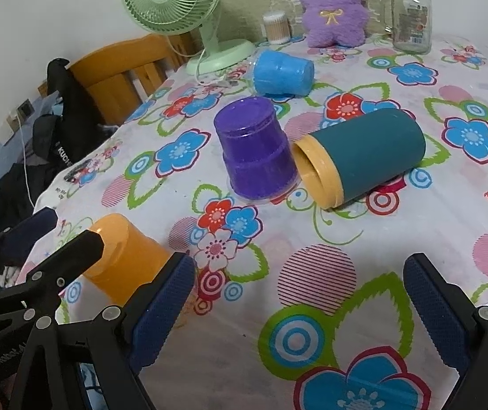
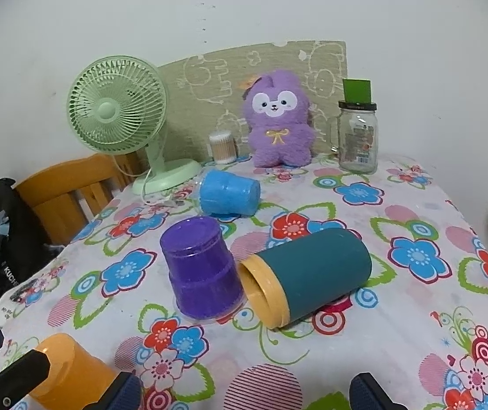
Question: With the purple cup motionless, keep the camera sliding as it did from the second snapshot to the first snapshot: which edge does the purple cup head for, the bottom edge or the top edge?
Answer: The top edge

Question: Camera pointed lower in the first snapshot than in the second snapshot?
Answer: Yes

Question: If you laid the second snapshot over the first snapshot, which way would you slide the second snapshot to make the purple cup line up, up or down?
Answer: Up

